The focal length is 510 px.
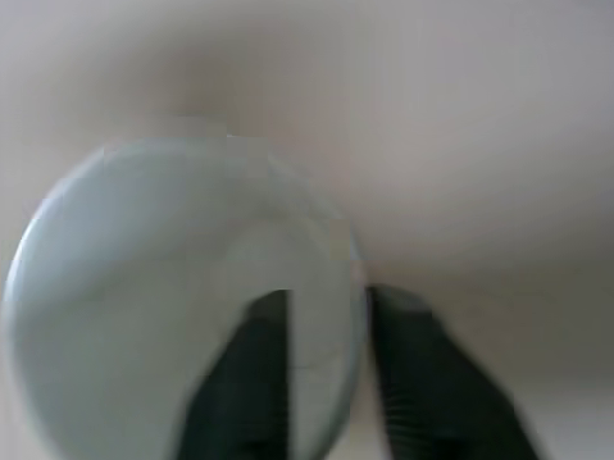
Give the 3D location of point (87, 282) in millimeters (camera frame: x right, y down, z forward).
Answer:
(-51, 12, 113)

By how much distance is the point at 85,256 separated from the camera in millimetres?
110

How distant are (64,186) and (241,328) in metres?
0.05

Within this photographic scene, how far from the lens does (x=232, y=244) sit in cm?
13.1

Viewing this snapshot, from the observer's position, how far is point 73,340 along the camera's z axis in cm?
11.3

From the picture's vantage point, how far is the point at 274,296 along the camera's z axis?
88 millimetres

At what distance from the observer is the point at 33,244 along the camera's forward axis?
4.13 inches

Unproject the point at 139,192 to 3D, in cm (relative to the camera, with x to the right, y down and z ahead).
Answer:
(-3.7, -0.8, 10.8)

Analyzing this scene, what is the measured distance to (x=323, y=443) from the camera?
87 millimetres

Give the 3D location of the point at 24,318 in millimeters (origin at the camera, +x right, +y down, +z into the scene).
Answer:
(-63, 20, 107)

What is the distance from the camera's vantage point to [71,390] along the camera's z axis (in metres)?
0.11

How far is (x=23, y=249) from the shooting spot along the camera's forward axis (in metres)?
0.10

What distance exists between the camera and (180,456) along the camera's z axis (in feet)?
0.20

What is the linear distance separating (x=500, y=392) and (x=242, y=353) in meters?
0.04
